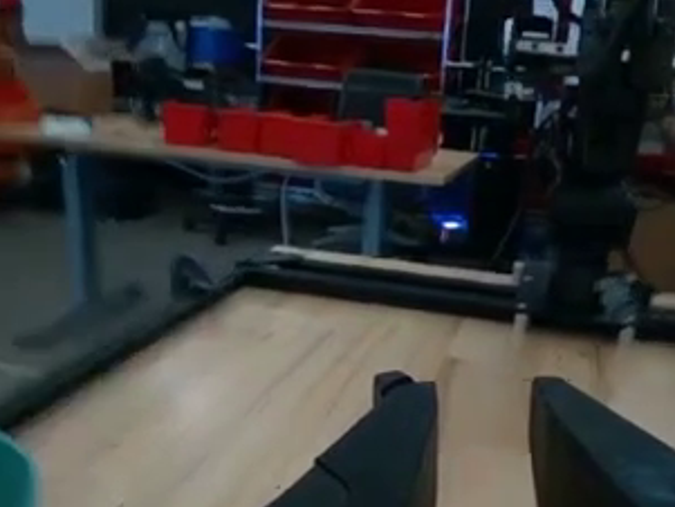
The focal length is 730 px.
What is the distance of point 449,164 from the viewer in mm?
2451

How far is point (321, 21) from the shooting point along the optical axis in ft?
14.053

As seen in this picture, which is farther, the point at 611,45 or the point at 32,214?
the point at 32,214

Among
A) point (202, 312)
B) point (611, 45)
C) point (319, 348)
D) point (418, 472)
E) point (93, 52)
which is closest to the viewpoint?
point (418, 472)

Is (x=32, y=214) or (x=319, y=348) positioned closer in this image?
(x=319, y=348)

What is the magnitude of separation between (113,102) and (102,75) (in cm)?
12.7

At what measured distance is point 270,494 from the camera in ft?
1.458

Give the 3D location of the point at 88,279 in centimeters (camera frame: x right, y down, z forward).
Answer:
(-102.8, 11.3, 318.7)

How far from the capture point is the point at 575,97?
0.572 m

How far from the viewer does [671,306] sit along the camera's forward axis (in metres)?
0.777

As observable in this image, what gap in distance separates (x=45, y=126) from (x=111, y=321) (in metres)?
0.807

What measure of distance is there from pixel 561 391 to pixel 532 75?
1.722 ft

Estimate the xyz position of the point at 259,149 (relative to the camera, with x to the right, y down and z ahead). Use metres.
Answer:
(-0.242, -0.331, 2.396)

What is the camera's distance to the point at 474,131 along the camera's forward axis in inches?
127.42

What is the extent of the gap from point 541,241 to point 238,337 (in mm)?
333

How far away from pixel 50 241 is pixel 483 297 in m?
4.038

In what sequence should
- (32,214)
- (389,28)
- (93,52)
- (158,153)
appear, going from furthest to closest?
1. (32,214)
2. (389,28)
3. (93,52)
4. (158,153)

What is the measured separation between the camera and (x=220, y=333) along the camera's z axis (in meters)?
0.707

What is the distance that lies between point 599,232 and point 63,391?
1.664 ft

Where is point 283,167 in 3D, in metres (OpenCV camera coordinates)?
(-0.160, -0.267, 2.331)

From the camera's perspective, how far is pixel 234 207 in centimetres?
472.2

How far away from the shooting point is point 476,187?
10.821 ft

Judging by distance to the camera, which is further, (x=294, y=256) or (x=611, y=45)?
(x=294, y=256)
